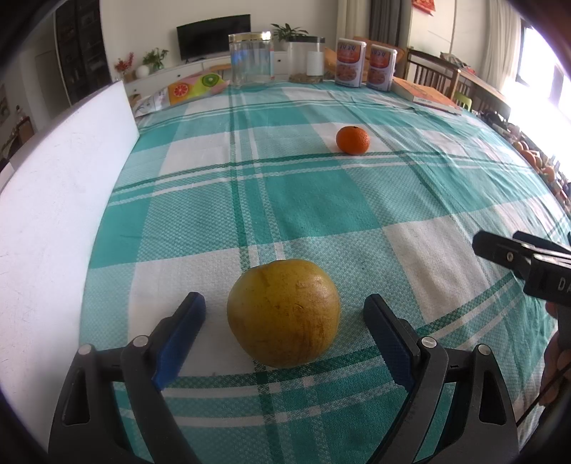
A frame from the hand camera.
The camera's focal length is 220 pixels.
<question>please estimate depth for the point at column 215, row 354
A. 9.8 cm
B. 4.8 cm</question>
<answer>A.</answer>
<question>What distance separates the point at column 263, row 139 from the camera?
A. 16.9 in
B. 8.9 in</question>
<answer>B.</answer>
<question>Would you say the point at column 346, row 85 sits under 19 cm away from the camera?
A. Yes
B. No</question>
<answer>B.</answer>
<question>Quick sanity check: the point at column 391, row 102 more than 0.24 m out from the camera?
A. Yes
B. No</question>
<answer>A.</answer>
